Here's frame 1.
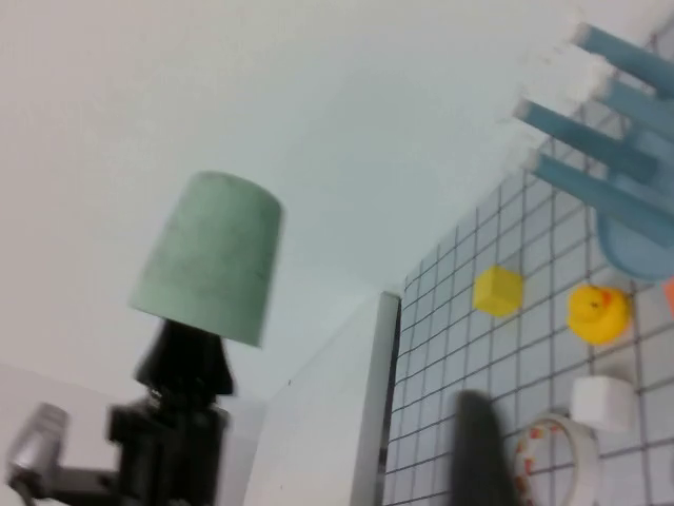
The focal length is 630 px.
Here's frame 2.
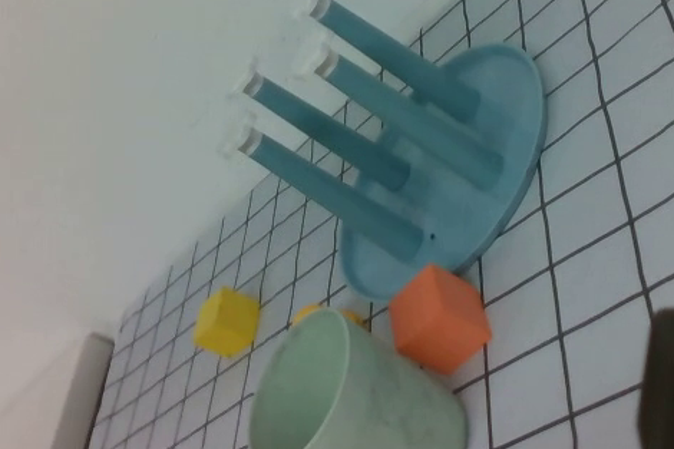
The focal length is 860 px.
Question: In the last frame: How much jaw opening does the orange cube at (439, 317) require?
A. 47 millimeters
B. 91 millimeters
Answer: A.

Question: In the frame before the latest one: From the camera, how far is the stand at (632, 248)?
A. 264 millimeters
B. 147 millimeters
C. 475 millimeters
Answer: C.

